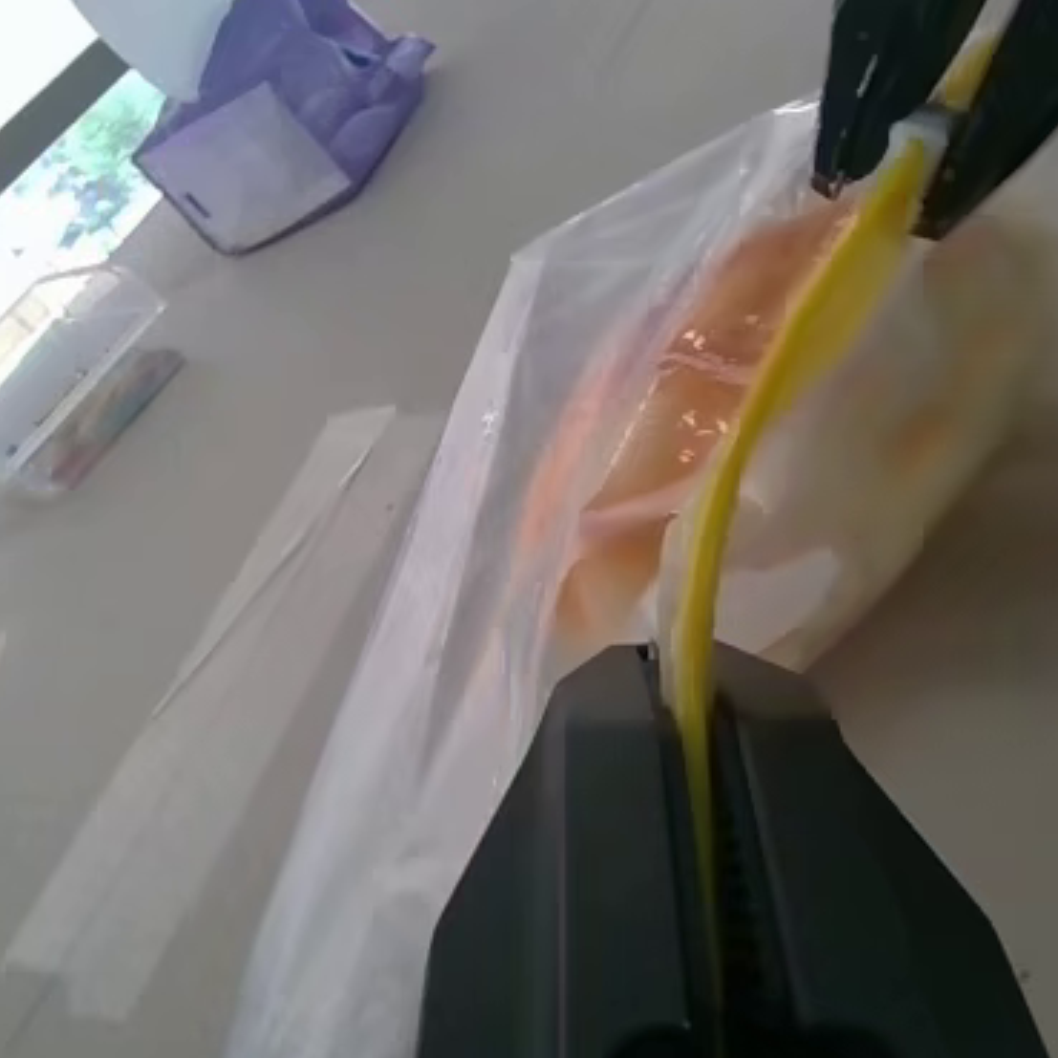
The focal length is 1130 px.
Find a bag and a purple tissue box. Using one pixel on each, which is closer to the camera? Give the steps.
Bag: at (916, 397), depth ~ 16.0 cm
Purple tissue box: at (305, 101), depth ~ 45.9 cm
Comparison: 16.0 < 45.9
Answer: bag
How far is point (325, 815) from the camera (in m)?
0.225
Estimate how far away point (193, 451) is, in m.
0.408
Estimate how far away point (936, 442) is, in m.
0.167
